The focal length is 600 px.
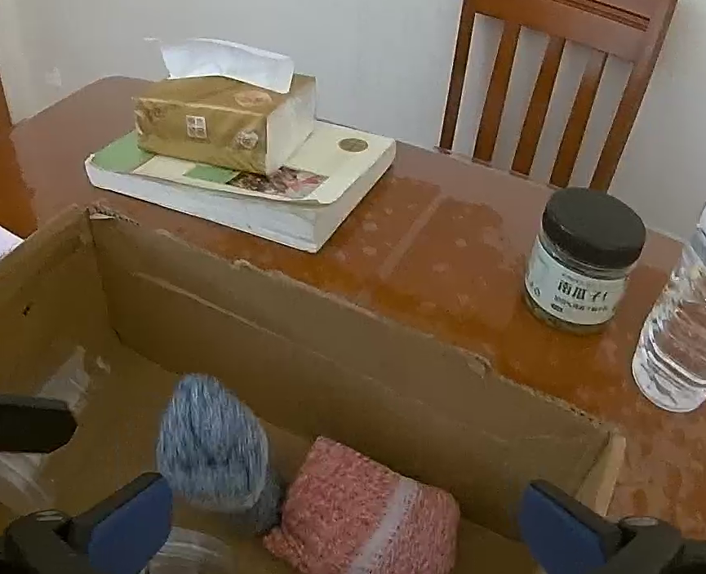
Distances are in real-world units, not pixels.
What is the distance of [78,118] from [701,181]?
3.505 ft

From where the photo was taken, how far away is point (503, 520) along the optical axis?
0.277 m

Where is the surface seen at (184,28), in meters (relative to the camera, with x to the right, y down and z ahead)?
(-0.435, -0.681, 1.447)

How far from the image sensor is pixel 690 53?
0.921 meters

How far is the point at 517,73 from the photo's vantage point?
1.096m

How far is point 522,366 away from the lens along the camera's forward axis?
0.381 metres

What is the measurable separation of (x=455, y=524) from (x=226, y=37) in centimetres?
140.8

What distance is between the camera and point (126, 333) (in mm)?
357

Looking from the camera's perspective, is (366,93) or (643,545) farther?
(366,93)

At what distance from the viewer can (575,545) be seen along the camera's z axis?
104mm

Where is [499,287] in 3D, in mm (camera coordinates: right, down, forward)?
(107, 0, 437)

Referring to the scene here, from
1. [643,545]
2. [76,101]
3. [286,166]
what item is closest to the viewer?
[643,545]

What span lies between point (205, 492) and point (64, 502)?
11.2 centimetres

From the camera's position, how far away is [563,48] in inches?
40.37

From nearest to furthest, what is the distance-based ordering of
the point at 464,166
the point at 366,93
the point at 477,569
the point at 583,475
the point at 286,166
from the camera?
1. the point at 583,475
2. the point at 477,569
3. the point at 286,166
4. the point at 464,166
5. the point at 366,93

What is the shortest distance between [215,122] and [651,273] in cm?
37.3

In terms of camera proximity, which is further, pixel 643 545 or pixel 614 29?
pixel 614 29

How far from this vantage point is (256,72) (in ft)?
1.564

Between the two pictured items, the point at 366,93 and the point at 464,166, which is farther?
the point at 366,93

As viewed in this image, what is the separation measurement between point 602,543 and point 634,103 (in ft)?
3.451

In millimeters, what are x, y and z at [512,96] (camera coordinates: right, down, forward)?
(310, -376, 1122)

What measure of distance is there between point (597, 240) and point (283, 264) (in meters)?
0.221

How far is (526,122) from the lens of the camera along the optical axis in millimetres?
1123
